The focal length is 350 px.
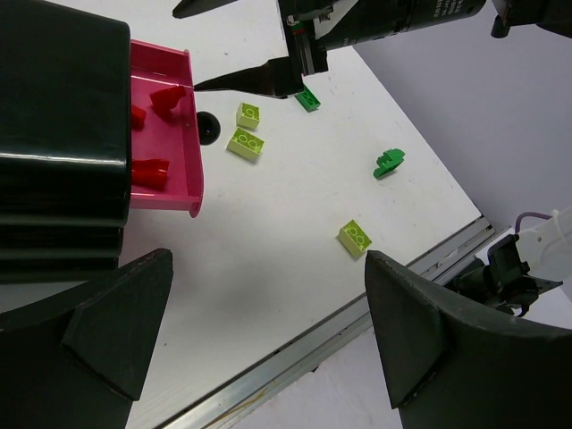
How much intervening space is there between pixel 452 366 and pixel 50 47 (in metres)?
0.31

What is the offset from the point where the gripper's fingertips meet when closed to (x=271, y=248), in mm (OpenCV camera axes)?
(-6, 24, 327)

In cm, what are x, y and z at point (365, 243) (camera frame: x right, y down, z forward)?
(13.1, 3.8, 52.9)

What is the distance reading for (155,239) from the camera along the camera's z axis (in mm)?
412

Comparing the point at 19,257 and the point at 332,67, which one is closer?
the point at 19,257

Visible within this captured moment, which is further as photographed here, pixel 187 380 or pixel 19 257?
pixel 187 380

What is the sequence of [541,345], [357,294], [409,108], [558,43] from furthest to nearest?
[409,108], [558,43], [357,294], [541,345]

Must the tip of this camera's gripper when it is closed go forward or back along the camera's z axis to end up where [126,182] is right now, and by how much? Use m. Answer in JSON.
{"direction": "forward", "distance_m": 0.087}

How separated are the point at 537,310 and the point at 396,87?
0.58 m

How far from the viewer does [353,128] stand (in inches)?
27.54

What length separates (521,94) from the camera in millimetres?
688

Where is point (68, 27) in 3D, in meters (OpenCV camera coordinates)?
(-0.163, -0.148, 0.268)

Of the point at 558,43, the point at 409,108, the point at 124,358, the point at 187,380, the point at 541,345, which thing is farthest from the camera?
the point at 409,108

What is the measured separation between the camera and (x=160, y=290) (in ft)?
0.45

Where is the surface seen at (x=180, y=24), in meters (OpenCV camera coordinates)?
(-0.176, -0.346, 0.621)

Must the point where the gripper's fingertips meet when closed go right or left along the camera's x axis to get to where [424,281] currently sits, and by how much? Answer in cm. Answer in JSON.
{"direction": "right", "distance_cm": 4.9}

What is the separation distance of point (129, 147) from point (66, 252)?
0.10 meters

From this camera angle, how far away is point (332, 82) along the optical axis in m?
0.75

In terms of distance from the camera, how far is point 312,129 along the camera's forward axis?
0.64 metres

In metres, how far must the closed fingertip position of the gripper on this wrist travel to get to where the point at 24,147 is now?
0.17

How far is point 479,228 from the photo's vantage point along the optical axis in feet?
2.44

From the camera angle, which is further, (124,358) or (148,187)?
(148,187)

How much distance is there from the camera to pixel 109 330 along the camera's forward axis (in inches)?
3.82

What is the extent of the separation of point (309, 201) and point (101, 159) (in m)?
0.36

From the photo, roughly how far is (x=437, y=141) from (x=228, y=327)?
688 millimetres

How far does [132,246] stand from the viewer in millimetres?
396

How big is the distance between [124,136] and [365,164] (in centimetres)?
49.9
